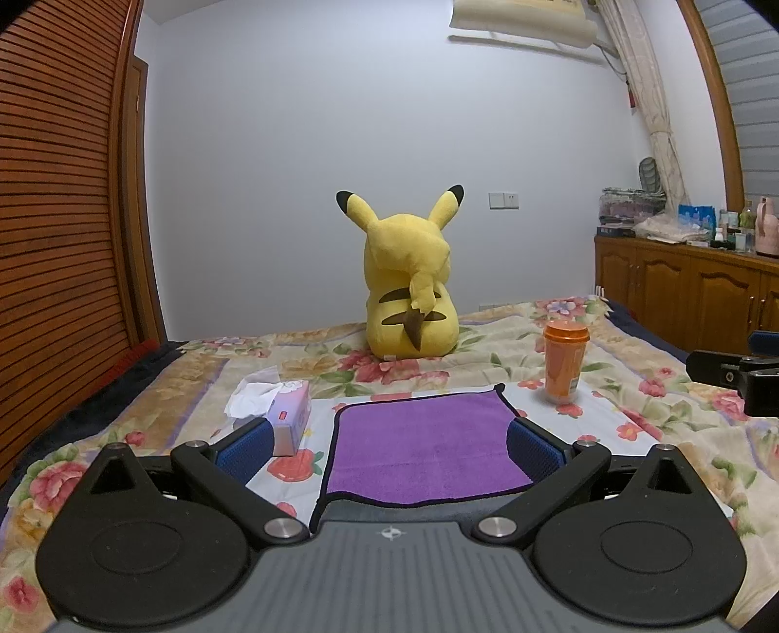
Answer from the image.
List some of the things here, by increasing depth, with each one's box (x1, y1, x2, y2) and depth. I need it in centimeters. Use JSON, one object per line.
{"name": "purple cloth", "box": [325, 390, 532, 505], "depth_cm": 49.7}
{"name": "tissue box", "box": [265, 381, 311, 456], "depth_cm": 51.1}
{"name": "orange plastic cup", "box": [544, 320, 590, 404], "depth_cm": 54.5}
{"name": "yellow Pikachu plush toy", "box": [336, 185, 464, 360], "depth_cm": 84.0}
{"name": "clear plastic bag", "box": [634, 213, 710, 242], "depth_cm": 134.4}
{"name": "white light switch", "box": [488, 192, 505, 209], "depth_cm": 181.6}
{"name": "white light switch", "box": [504, 193, 519, 209], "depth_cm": 181.7}

